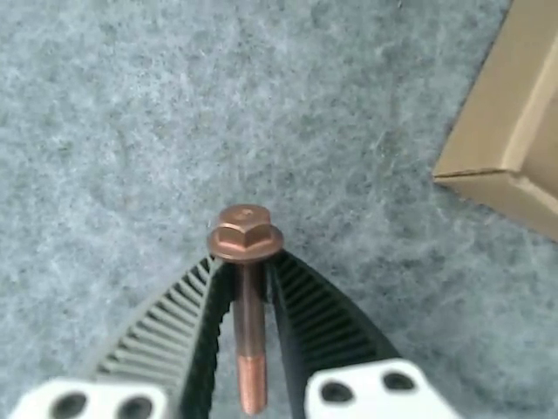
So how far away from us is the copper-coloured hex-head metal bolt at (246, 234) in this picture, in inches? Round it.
approx. 4in
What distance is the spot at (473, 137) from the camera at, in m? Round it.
approx. 0.12m
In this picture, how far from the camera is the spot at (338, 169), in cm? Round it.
approx. 13cm
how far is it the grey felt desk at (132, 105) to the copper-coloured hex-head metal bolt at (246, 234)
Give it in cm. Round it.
approx. 6cm
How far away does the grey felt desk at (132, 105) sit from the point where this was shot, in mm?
approx. 133mm
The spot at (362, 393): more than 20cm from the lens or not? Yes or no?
no
